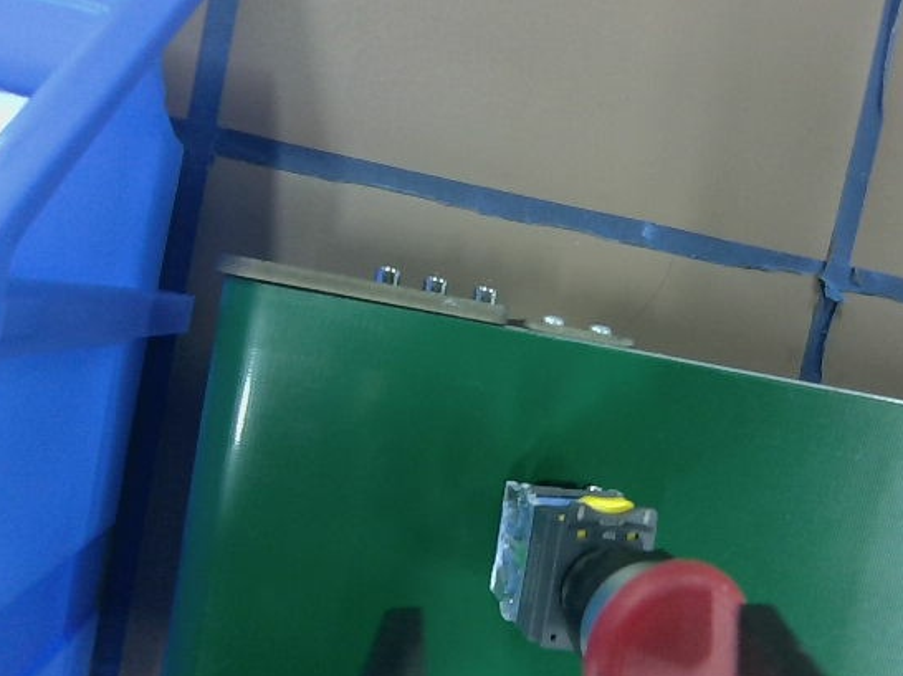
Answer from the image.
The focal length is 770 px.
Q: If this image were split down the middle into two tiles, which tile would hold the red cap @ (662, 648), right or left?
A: right
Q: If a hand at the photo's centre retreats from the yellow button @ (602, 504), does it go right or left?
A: left
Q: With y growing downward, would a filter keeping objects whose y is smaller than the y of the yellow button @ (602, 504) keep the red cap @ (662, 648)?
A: no
